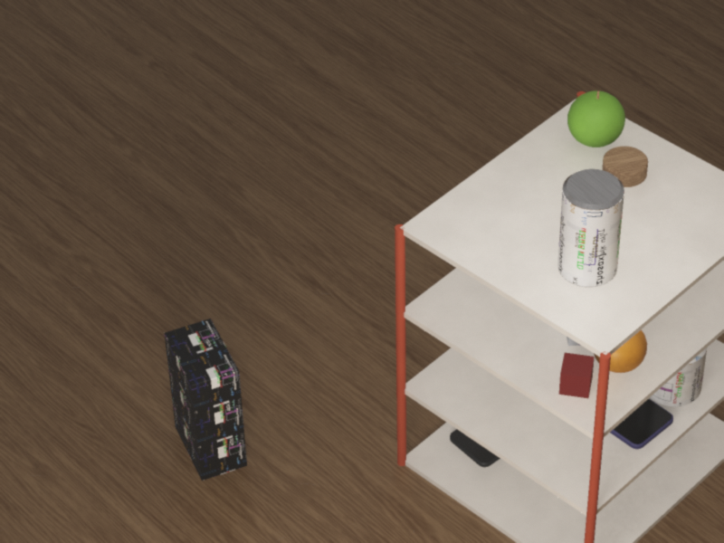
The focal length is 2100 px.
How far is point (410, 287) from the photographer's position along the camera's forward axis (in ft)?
9.518

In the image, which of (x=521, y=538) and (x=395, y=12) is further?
(x=395, y=12)

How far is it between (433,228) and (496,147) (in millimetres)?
745

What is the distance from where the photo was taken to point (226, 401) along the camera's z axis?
2.576 metres

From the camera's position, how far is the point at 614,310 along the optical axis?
228.8 cm

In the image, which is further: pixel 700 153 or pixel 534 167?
pixel 700 153

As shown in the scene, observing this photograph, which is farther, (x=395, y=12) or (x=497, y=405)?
(x=395, y=12)

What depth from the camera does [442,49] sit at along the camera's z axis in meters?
3.287

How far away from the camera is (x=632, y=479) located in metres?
2.461

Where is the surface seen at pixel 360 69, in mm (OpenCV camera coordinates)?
(-2, -313, 3255)

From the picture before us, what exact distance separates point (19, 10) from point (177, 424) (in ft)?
3.195

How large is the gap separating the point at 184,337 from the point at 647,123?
2.965 feet

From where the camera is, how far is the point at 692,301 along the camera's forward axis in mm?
2484

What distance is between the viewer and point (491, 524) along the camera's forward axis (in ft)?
8.502

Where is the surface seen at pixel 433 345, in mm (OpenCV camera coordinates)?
(95, 99, 2820)

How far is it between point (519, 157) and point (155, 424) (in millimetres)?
615

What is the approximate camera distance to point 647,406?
8.304 feet
